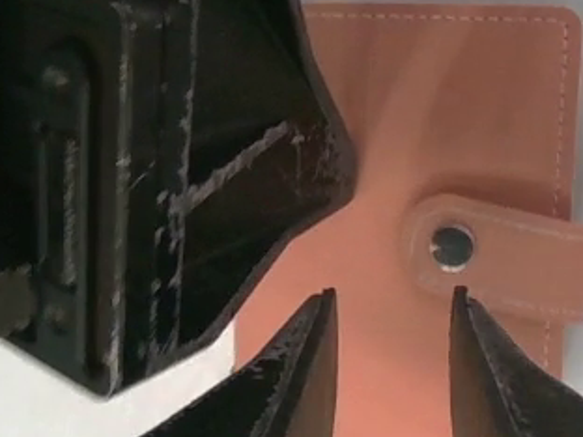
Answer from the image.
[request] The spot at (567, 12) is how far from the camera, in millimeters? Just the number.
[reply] 174
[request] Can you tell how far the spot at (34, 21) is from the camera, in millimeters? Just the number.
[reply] 95
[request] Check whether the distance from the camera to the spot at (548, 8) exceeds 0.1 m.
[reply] Yes
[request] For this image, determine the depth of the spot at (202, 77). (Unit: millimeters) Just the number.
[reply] 119
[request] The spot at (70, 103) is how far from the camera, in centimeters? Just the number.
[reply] 9.3
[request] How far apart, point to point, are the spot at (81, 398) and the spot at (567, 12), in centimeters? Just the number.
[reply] 16.2
